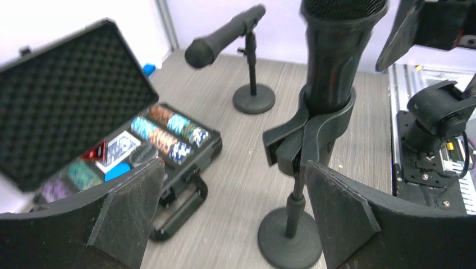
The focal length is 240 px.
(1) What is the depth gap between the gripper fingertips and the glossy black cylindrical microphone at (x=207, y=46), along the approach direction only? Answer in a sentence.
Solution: Along the tool axis, the glossy black cylindrical microphone at (x=207, y=46) sits beyond the tool tip by 28.4 centimetres.
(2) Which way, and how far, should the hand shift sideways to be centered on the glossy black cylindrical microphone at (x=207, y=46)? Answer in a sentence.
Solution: With respect to the gripper tips, the lateral displacement of the glossy black cylindrical microphone at (x=207, y=46) is 4.6 centimetres left.
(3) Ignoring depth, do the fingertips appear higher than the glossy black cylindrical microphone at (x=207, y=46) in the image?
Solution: No.
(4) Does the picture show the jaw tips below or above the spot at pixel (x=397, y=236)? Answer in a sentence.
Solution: The jaw tips appear above the spot at pixel (x=397, y=236) in the picture.
